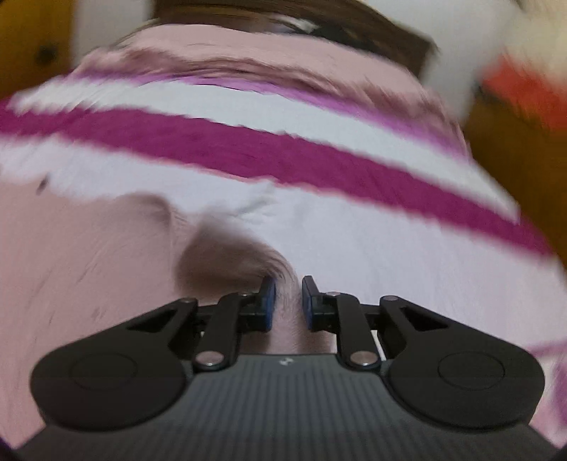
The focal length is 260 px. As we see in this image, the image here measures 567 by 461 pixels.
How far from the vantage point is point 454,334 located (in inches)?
2.25

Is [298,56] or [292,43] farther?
[292,43]

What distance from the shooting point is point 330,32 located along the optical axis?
1.299 meters

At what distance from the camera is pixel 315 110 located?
644mm

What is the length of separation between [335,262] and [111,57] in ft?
3.574

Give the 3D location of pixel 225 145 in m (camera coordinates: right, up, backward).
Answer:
(-0.092, 0.105, -0.372)

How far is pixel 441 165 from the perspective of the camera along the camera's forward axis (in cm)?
58.2

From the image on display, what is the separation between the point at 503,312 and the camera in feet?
0.705

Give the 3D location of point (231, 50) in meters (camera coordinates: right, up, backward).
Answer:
(-0.202, 0.598, -0.799)

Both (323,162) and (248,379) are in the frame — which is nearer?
(248,379)

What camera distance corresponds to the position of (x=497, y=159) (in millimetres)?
1267

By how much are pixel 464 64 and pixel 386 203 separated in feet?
6.689

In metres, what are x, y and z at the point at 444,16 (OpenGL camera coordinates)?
(1.155, 1.476, -1.252)

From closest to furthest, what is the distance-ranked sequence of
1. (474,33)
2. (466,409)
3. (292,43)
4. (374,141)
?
(466,409)
(374,141)
(292,43)
(474,33)

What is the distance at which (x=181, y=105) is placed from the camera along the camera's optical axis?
19.25 inches

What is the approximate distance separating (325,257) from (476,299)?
0.181 m

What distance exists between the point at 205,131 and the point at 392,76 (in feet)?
3.224

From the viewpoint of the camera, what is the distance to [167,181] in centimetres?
26.3

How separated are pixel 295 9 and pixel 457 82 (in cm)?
133.8

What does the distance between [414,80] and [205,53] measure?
1.016 meters

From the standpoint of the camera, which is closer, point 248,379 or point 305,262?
point 248,379

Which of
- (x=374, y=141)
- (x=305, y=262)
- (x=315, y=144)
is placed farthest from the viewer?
(x=374, y=141)

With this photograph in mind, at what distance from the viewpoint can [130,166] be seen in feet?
0.892
